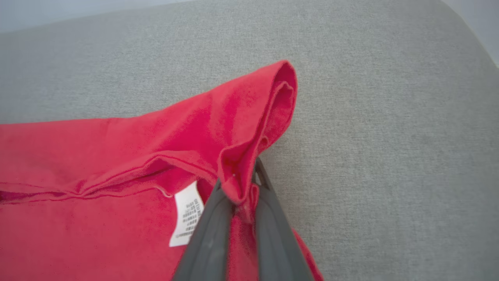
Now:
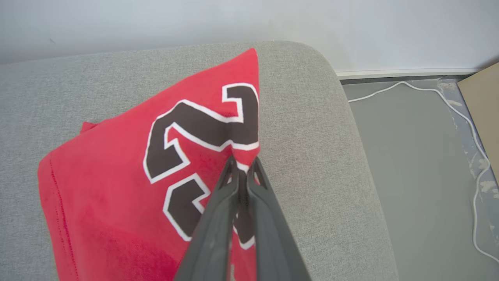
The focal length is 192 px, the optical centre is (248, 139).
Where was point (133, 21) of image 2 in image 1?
out of view
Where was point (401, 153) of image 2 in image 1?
out of view
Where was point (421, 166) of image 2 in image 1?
out of view
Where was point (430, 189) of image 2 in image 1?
out of view
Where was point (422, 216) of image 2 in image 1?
out of view
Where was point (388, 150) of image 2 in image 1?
out of view
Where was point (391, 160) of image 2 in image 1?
out of view
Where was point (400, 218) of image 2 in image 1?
out of view
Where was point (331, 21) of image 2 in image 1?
out of view
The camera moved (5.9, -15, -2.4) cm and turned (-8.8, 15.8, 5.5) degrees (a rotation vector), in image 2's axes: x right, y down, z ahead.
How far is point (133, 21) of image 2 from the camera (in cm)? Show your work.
Match in image 1: out of view, so can't triangulate
Depth ≈ 30.3 cm
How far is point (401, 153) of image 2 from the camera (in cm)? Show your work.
Match in image 1: out of view, so can't triangulate
Depth ≈ 58.4 cm
